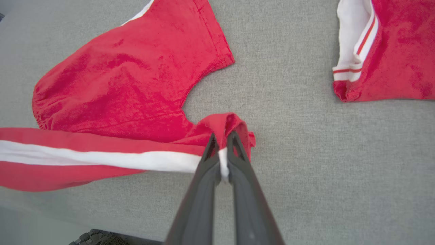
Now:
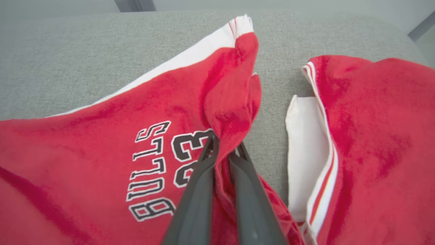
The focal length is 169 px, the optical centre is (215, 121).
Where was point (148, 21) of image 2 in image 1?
out of view
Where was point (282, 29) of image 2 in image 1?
out of view
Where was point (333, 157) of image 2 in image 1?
[374, 19]
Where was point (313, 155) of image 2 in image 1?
[359, 28]
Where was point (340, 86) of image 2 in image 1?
out of view
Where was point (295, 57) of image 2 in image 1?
out of view
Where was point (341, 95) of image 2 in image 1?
out of view
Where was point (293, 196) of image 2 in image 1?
[342, 52]
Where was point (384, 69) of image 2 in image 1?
out of view
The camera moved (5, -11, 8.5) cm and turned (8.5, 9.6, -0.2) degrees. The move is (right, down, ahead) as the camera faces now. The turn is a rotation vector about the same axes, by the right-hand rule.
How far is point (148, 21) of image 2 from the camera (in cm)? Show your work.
Same point in image 1: out of view, so can't triangulate
Depth by eye ≈ 24.3 cm
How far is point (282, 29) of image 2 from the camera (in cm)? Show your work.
Same point in image 1: out of view, so can't triangulate
Depth by eye ≈ 23.2 cm
